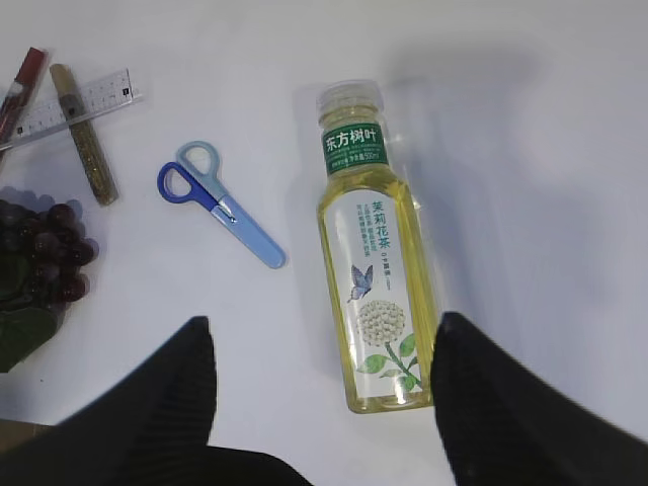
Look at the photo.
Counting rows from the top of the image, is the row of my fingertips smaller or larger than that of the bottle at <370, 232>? The row number is larger for the fingertips.
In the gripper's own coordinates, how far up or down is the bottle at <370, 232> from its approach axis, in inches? For the arm to point straight at the bottle at <370, 232>, its up/down shift in the tool frame is 2.0 in down.
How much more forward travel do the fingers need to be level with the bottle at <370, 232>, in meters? About 0.162 m along the axis.
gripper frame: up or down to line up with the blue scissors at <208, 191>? To aim directly at the blue scissors at <208, 191>, the end effector must shift, in its own frame, down.
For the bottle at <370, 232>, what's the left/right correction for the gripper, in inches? For the bottle at <370, 232>: 1.2 in to the right.
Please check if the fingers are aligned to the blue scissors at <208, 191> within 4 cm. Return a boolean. false
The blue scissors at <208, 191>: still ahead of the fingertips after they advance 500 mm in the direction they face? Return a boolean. false
